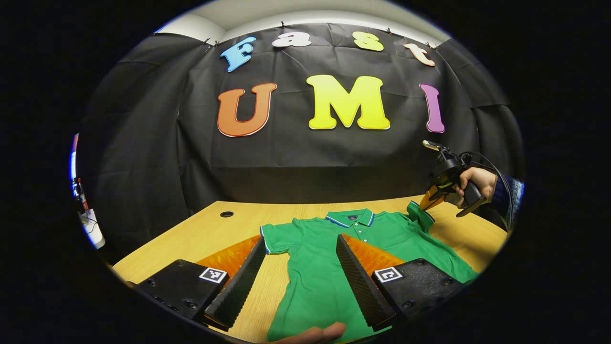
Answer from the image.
Query: Are the camera and the spot at pixel <403, 177> separated by more than 0.28 m?
Result: yes
Query: If I'm looking through this camera, how far away is the shirt at <329, 267>, in m? Round it. Number only.
Result: 0.23
Query: How much more remote from the camera is the spot at pixel <176, 167> than the spot at pixel <322, 275>, in m? Round it. Number only.
Result: 0.34
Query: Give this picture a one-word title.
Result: Folding
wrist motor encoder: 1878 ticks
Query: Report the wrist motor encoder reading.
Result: 1878 ticks
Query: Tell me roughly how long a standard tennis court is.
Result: About 23.8 metres (78 feet)
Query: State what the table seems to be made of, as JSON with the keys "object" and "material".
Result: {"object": "table", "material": "wood"}
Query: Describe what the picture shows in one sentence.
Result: A fisheye view from a gripper shows a green polo shirt laid out on a table, with a hand-held gripper at the right and colourful letters on a black backdrop behind.
